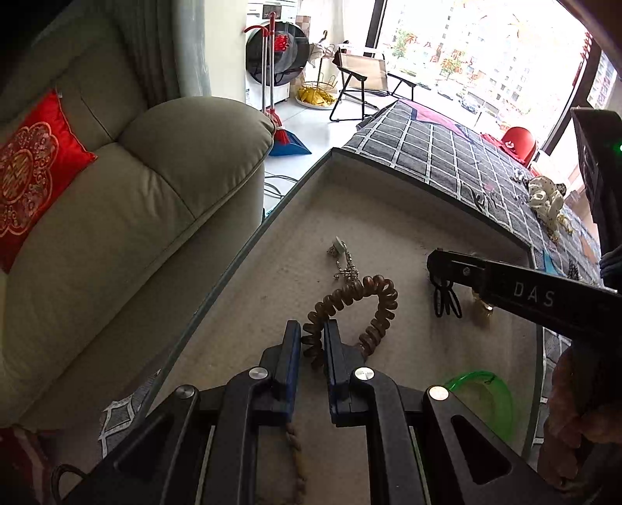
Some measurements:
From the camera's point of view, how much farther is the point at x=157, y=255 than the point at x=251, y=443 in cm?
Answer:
27.6 cm
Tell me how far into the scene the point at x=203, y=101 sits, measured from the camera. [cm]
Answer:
39.1 cm
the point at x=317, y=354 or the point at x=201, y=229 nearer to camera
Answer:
the point at x=317, y=354
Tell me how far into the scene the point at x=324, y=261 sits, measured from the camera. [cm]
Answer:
15.9 cm
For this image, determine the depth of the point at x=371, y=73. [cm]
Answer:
119.2 cm
